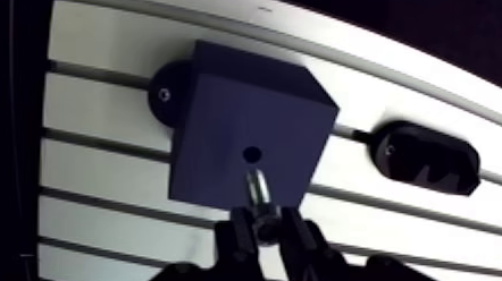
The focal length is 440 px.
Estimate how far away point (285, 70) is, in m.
0.247
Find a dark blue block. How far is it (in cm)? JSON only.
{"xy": [262, 110], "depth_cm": 21.2}
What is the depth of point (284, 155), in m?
0.225
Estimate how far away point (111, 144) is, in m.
0.307
